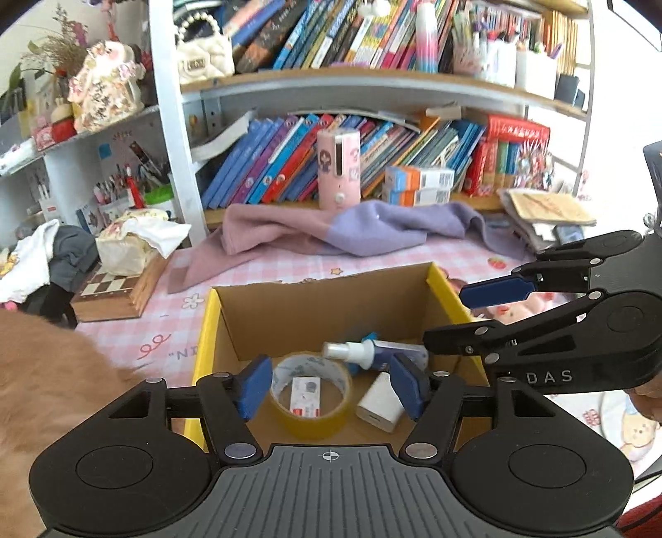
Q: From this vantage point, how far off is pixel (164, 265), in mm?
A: 527 millimeters
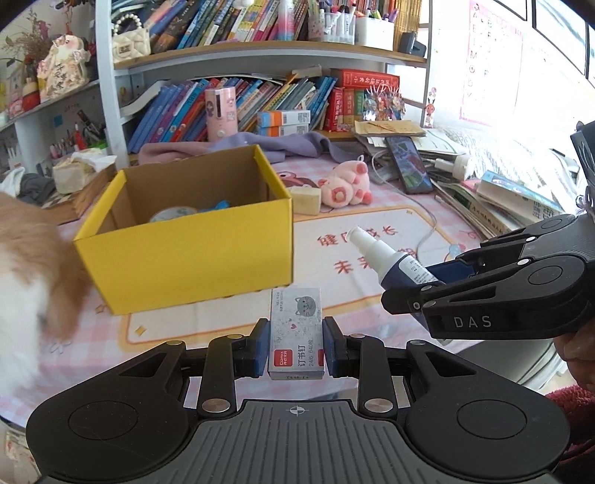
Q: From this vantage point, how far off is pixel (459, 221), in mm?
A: 480 millimeters
